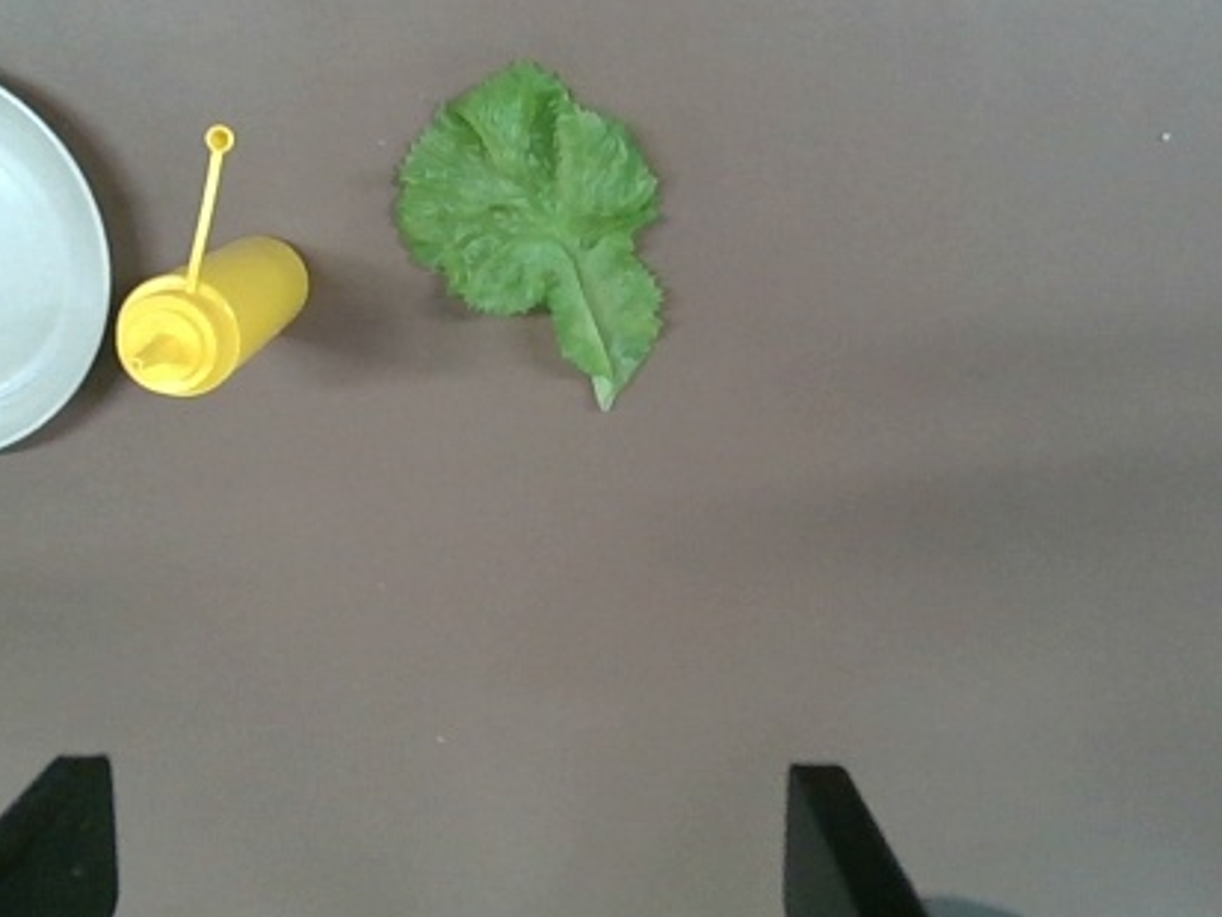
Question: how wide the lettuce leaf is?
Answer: Approx. 14.3cm

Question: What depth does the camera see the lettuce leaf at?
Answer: Approx. 55.4cm

